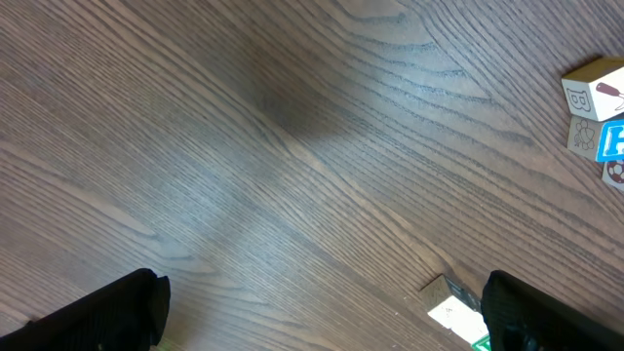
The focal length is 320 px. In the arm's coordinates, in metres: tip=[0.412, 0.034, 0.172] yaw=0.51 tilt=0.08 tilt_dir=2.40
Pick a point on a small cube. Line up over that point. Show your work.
Small cube: at (595, 83)
Where the gripper would land: (318, 136)
Offset right in the image ~ 0.181 m
Offset up in the image ~ 0.048 m
Image right, in the arm's axes = (cos(yaw), sin(yaw)) = (cos(0.51), sin(0.51)) = (0.873, 0.488)
Image up, in the arm's axes = (-sin(yaw), cos(yaw)) = (-0.488, 0.873)
Move = offset right * image right + offset up * image up = 0.181 * (0.873, 0.488) + 0.048 * (-0.488, 0.873) = (0.135, 0.130) m
Goal = tip + move = (0.412, 0.034) + (0.135, 0.130) = (0.547, 0.164) m
Length of the move = sqrt(0.135**2 + 0.130**2) = 0.187 m
Already lined up (within 0.02 m)? 0.187 >= 0.02, so no
